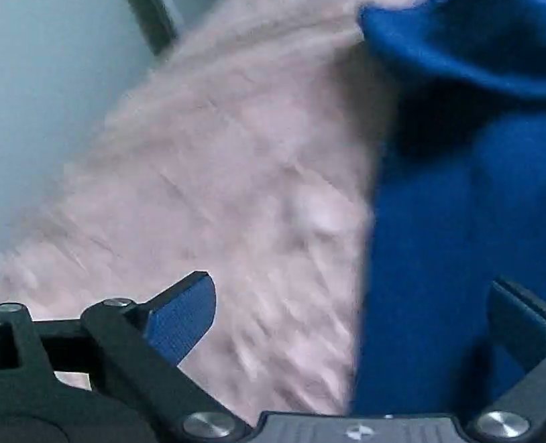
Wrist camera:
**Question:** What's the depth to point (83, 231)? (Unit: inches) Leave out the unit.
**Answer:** 11.8

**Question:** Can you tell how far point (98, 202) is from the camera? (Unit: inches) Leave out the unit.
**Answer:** 12.7

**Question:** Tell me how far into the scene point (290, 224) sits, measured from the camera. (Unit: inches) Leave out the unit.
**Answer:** 9.1

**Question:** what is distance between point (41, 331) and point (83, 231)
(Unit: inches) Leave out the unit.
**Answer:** 8.7

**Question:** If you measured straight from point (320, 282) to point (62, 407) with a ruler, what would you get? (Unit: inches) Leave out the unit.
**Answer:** 5.4

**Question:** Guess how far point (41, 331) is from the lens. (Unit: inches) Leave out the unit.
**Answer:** 3.7

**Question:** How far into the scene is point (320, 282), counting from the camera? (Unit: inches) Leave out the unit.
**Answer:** 7.7

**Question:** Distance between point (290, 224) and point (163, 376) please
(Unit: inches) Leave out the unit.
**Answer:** 6.2

